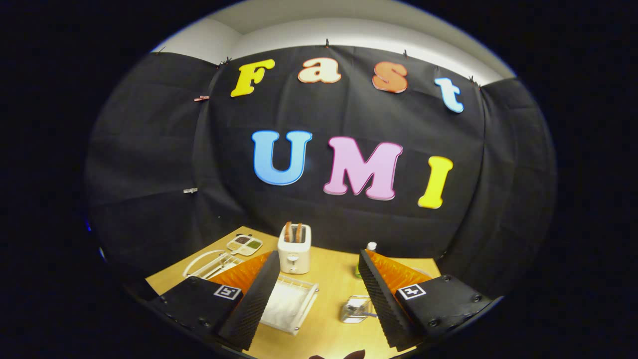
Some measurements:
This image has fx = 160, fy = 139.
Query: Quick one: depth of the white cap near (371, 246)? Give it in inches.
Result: Relative to the camera, the white cap near (371, 246) sits at a depth of 21 in.
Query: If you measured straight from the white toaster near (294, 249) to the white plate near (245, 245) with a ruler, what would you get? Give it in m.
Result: Taking depth into account, the white toaster near (294, 249) and the white plate near (245, 245) are 0.31 m apart.
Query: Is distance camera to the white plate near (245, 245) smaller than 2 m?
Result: yes
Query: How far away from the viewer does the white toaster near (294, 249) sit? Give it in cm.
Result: In this image, the depth of the white toaster near (294, 249) is roughly 52 cm.
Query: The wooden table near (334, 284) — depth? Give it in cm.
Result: The range from the camera to the wooden table near (334, 284) is 52 cm.
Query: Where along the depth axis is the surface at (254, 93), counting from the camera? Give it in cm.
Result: The surface at (254, 93) has a depth from the camera of 76 cm.
